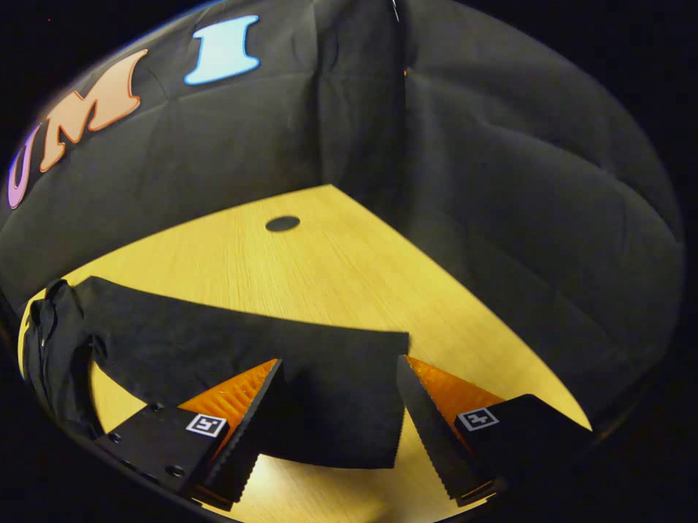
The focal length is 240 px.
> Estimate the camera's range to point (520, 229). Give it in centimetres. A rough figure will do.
Estimated at 47 cm.
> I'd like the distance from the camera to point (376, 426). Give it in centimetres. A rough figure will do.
That's 11 cm.
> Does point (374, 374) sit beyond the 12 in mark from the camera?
Nope
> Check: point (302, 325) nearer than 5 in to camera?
Nope
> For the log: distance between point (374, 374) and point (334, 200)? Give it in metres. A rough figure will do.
They're about 0.34 m apart.
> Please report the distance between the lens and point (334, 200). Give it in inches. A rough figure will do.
16 in.
